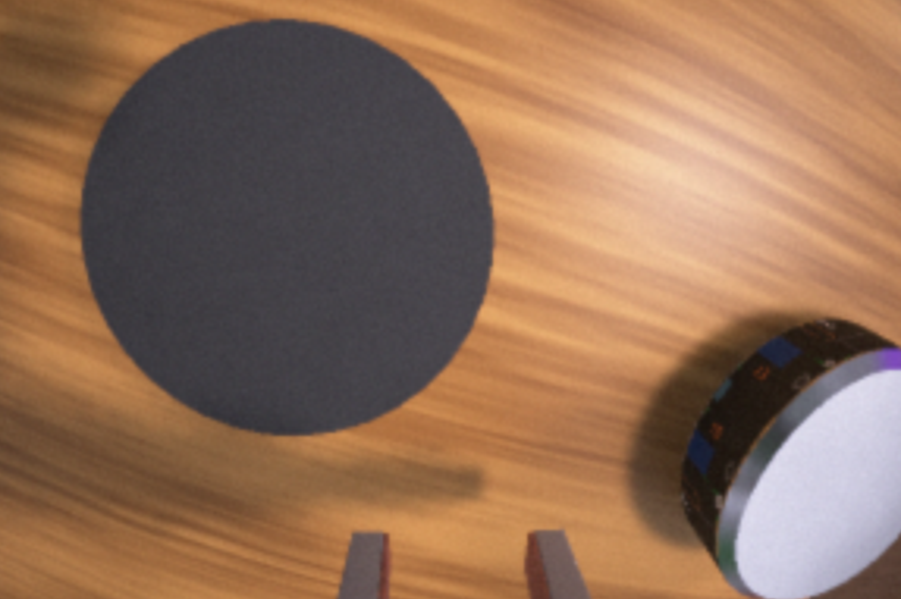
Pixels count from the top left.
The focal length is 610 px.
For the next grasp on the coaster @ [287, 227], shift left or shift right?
left
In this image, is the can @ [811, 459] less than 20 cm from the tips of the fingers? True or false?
true
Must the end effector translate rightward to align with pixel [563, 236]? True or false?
true
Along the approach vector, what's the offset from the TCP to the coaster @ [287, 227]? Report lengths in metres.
0.024 m
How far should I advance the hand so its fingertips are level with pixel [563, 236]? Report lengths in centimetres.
3.0 cm
